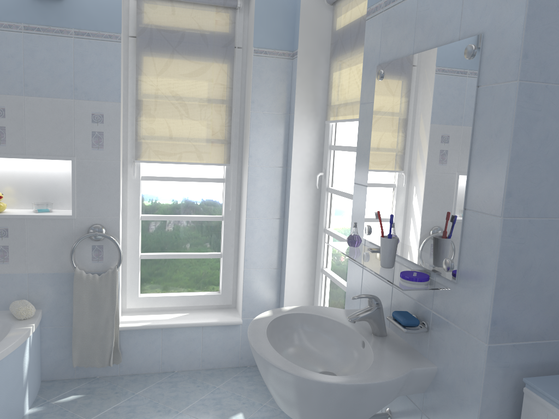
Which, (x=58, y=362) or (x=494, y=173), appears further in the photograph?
(x=58, y=362)

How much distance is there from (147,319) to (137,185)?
849 mm

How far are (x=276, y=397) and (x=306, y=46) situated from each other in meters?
2.11

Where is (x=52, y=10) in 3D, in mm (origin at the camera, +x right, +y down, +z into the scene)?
(-1231, -1080, 2627)

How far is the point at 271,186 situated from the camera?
3.08 meters

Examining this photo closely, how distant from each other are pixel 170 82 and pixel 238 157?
64 cm

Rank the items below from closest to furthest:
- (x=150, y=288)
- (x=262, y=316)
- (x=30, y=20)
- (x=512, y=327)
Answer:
(x=512, y=327), (x=262, y=316), (x=30, y=20), (x=150, y=288)

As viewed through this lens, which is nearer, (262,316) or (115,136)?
(262,316)

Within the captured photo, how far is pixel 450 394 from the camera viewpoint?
55.1 inches

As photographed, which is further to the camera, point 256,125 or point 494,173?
point 256,125

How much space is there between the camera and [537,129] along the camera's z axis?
1.19 metres

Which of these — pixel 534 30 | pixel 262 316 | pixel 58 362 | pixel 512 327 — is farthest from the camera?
pixel 58 362

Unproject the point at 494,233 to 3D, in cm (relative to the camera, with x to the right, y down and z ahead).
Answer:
(55, 6, 123)

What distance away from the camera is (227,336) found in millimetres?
3158

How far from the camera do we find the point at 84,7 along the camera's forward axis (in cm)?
266

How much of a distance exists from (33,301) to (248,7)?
2.22 metres

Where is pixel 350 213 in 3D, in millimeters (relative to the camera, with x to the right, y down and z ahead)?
(386, 22, 2626)

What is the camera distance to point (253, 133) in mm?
3006

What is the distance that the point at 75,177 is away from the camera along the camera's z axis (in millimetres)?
2779

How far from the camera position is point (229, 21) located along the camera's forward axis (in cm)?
303

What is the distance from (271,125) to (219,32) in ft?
2.20

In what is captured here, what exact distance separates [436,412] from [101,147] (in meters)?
2.23

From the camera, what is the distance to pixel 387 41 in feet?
5.91
